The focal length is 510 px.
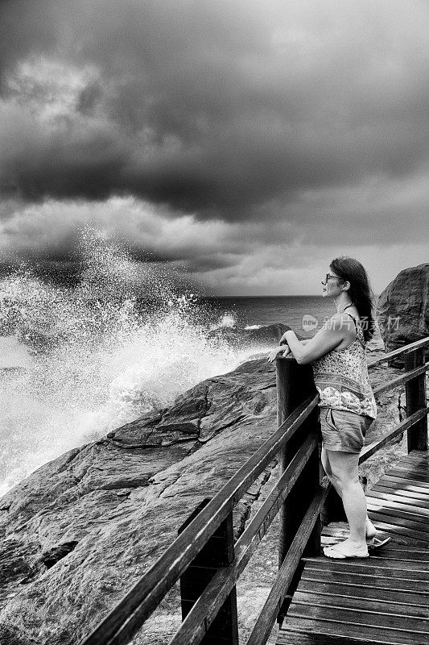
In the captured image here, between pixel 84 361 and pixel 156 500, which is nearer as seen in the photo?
pixel 156 500

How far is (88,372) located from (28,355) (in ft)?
117

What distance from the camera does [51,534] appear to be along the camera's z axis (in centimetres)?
554

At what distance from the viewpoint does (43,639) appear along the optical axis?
3.87 meters

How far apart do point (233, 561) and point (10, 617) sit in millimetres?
3249

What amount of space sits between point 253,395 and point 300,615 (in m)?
6.40

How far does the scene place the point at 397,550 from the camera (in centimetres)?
338

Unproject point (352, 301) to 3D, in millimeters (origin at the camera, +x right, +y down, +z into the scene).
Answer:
(836, -124, 3092)

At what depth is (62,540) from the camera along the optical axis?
5.33 meters

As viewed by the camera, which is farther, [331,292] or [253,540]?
[331,292]

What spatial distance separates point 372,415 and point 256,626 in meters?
1.43

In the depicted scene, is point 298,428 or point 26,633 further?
point 26,633

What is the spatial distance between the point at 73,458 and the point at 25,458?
7994 millimetres

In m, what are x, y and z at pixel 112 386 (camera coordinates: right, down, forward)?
(-3.59, 2.24, 17.95)

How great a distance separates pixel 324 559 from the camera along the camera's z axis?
126 inches

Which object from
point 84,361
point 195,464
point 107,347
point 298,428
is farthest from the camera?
point 84,361

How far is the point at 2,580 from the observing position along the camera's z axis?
195 inches

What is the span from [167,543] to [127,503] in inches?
63.0

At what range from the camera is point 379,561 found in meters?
3.23

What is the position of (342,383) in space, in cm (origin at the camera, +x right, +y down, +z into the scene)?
(77, 36, 306)

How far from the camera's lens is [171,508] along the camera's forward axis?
5273 millimetres

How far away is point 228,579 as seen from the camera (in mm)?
1768

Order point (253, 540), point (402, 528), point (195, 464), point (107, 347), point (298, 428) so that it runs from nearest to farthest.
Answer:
point (253, 540) → point (298, 428) → point (402, 528) → point (195, 464) → point (107, 347)
